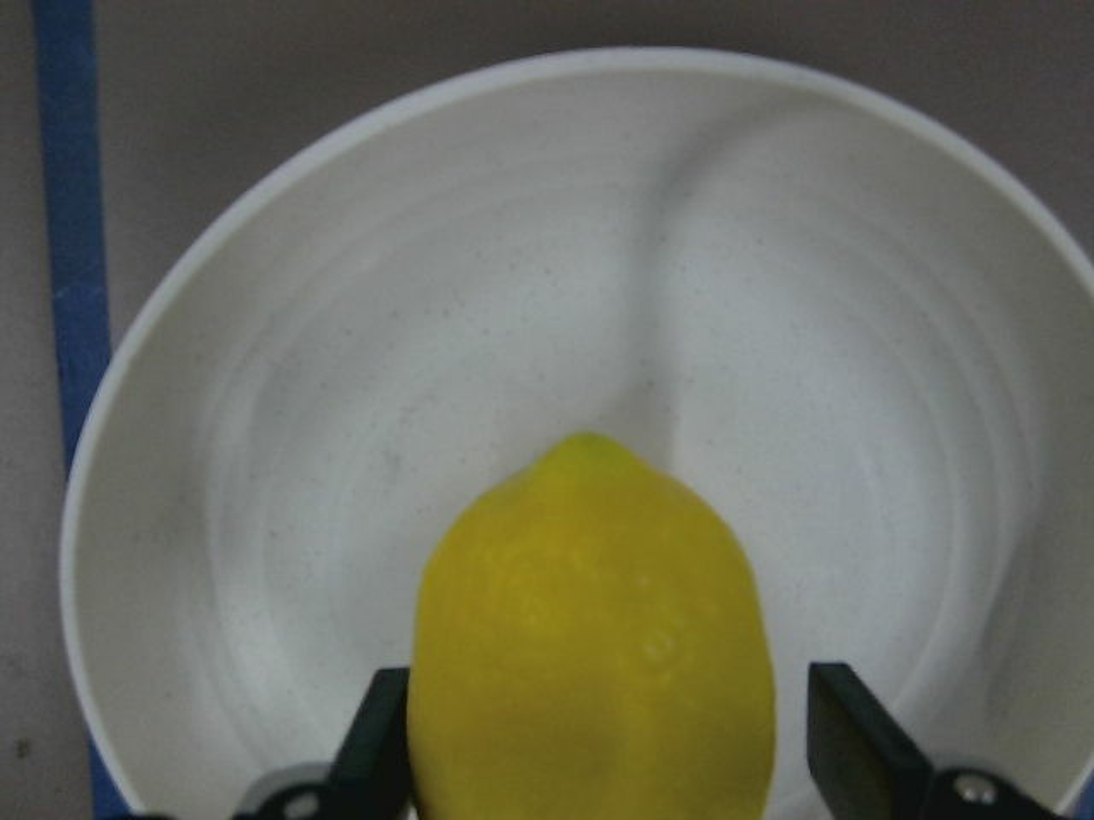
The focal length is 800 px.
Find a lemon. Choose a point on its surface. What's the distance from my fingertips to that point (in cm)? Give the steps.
Where the fingertips would meet: at (608, 696), depth ≈ 16.0 cm
Lemon: at (590, 670), depth ≈ 11.0 cm
Forward = object depth − fingertip depth = 11.0 − 16.0 = -5.0 cm
Right of the fingertips ≈ -0.6 cm
Down from the fingertips ≈ -2.2 cm
Distance = √(forward² + right² + down²) = √((-5.0)² + (-0.6)² + (-2.2)²) = 5.5 cm
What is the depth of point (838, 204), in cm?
13.8
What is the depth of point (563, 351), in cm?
15.1
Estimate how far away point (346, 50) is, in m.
0.14
